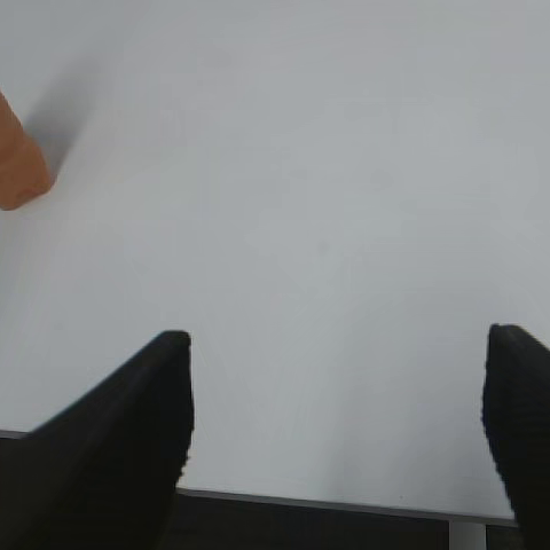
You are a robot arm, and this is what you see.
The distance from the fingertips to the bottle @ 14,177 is 37.6 centimetres.
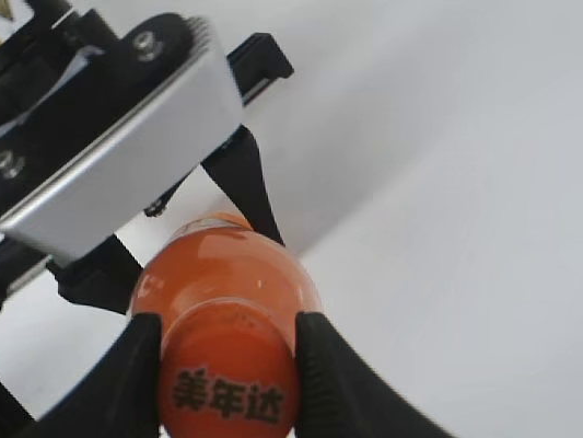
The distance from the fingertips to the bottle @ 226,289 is 2.1 centimetres.
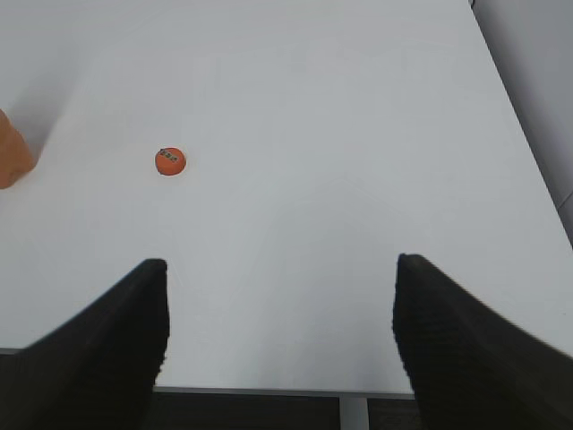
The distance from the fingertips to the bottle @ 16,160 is 39.5 centimetres.
